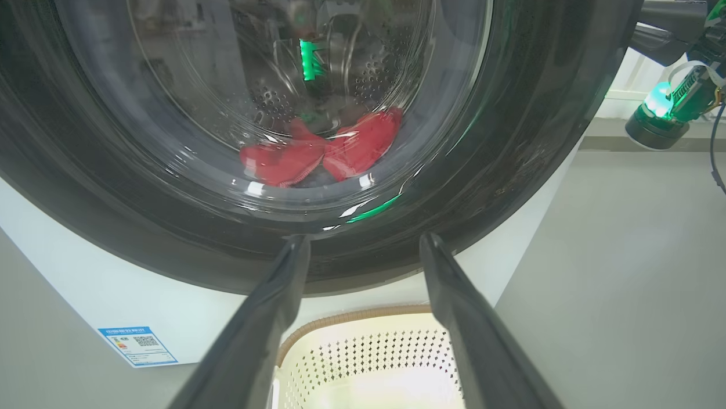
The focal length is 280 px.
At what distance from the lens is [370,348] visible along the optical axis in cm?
38.8

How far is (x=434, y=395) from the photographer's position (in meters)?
0.438

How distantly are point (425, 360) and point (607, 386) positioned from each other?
0.366m

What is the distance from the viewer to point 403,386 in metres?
0.443

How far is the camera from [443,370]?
0.422 metres

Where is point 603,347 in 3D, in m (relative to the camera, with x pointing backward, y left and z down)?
(-0.535, -0.485, 0.287)

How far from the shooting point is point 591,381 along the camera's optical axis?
0.479 metres

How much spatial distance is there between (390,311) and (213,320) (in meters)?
0.245

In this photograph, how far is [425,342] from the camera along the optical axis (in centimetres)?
38.7

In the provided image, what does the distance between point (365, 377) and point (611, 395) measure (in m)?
0.445

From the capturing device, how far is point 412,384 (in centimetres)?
44.4

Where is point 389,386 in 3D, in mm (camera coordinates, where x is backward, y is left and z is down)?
(-438, -42, 291)

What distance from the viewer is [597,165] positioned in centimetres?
119.5
